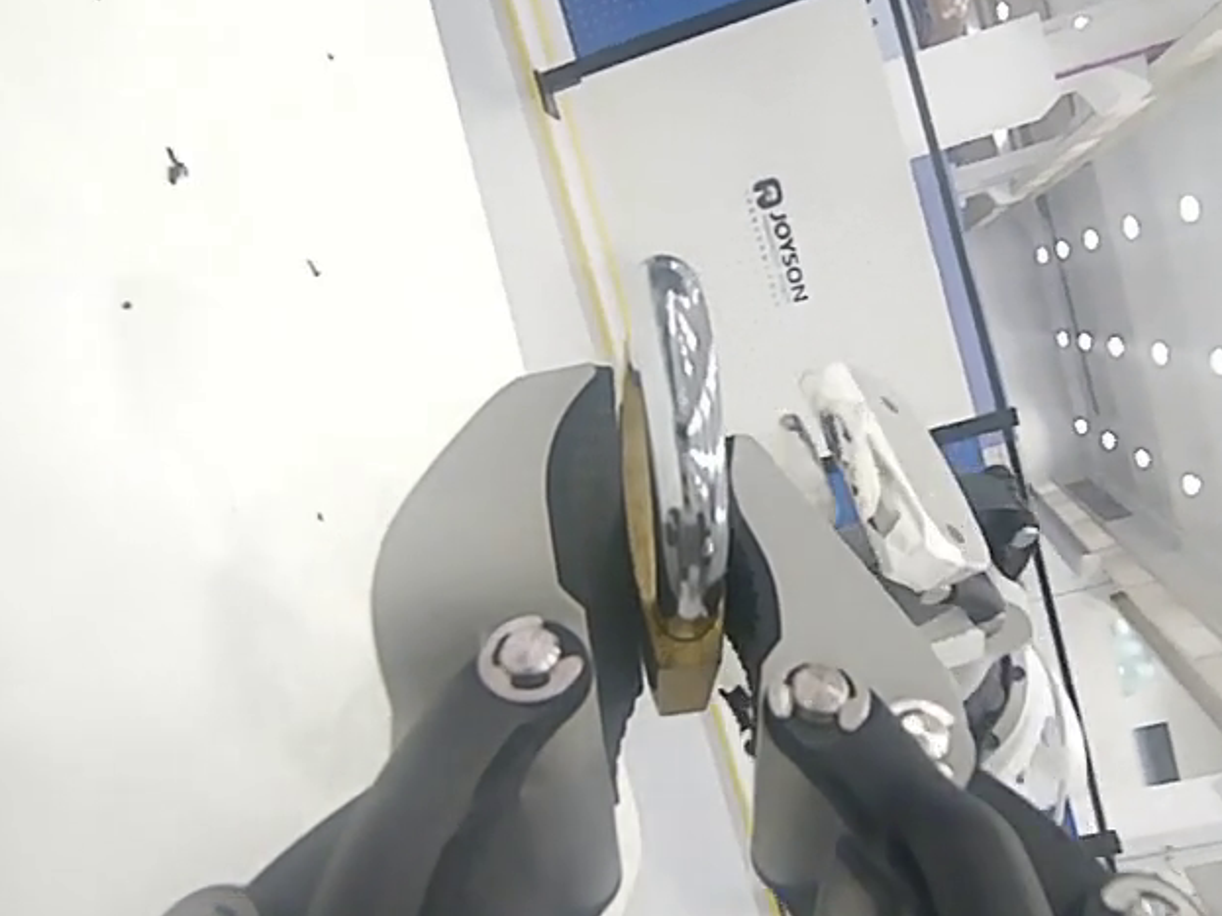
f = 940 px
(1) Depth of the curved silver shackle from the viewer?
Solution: 0.106 m
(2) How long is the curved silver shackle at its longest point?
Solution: 0.056 m
